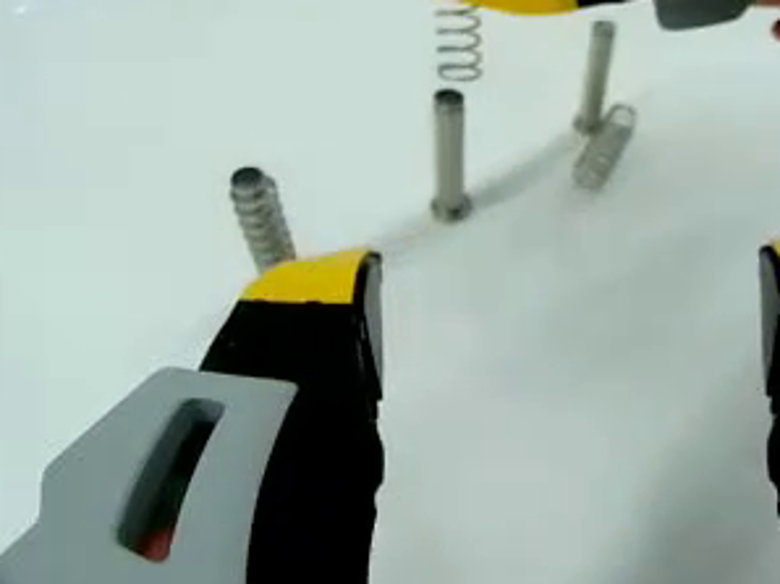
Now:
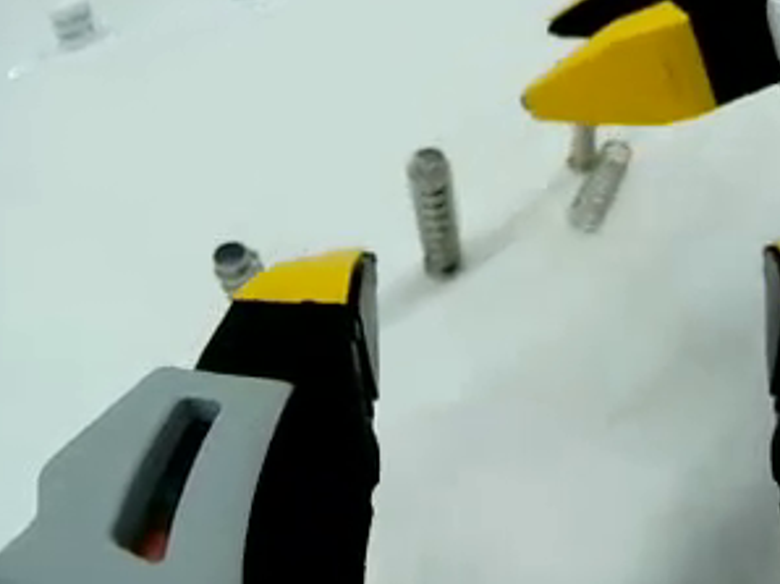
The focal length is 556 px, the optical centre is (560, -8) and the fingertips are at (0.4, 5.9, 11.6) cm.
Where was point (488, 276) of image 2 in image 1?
[494, 222]
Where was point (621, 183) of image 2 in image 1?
[624, 147]
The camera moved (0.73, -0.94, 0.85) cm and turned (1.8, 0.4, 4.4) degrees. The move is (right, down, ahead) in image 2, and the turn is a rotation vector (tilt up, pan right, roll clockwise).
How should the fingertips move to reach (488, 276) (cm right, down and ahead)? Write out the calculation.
In image 1: (494, 222)
Lens distortion: too large to triangulate
Estimated depth ~ 19.8 cm
Right of the camera ~ -2.9 cm
Down from the camera ~ 11.2 cm
Offset = (right, down, depth) - fingertips = (-2.9, 11.2, 19.8) - (0.4, 5.9, 11.6) = (-3.3, 5.3, 8.2) cm
Between the fingers? no
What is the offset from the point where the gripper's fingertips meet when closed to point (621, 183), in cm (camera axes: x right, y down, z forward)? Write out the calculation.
In image 1: (624, 147)
Lens distortion: too large to triangulate
Estimated depth ~ 25.0 cm
Right of the camera ~ 2.8 cm
Down from the camera ~ 9.0 cm
Offset = (right, down, depth) - fingertips = (2.8, 9.0, 25.0) - (0.4, 5.9, 11.6) = (2.4, 3.1, 13.4) cm
Between the fingers? no
